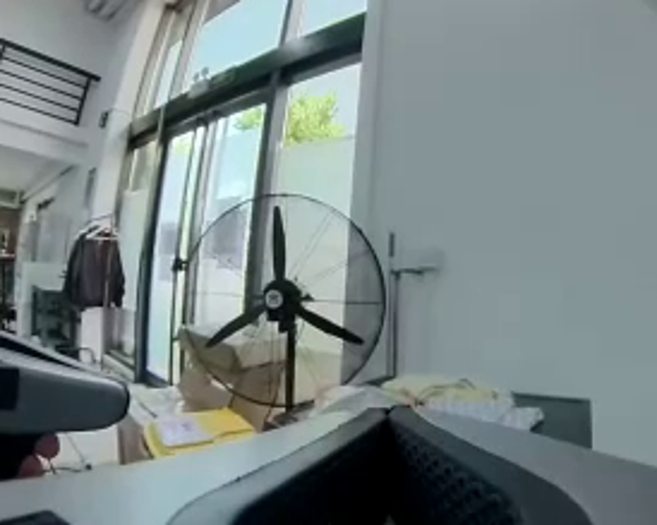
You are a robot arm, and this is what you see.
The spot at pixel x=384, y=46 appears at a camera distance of 1.46 m.
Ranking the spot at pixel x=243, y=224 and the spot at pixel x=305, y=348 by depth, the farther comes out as the spot at pixel x=243, y=224.
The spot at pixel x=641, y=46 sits 0.81 m from the camera.
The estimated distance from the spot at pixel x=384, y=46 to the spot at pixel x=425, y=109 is 0.42 m.
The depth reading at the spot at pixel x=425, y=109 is 1.32 m.
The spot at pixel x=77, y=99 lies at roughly 4.00 m from the camera.
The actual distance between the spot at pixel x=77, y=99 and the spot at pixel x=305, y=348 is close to 4.53 m.
